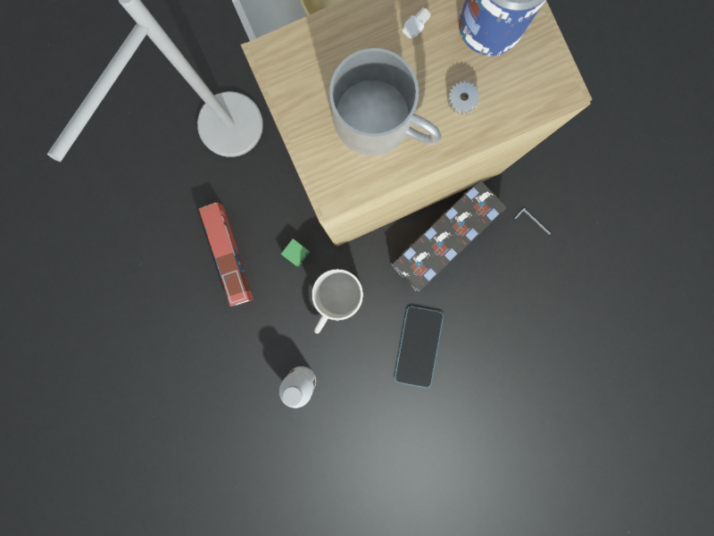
For this image, determine the depth of the mug seen at (x=377, y=103). Answer: 60 centimetres
Distance between the phone seen at (x=419, y=347) and the bottle seen at (x=297, y=387) please Answer: 25 centimetres
How far does the point at (x=482, y=235) lie from the point of view of this shot? Answer: 99 centimetres
Does the phone seen at (x=419, y=347) appear deeper in the image than the point at (x=502, y=68)? (Y/N) Answer: Y
depth of the point at (x=215, y=120) Answer: 98 centimetres
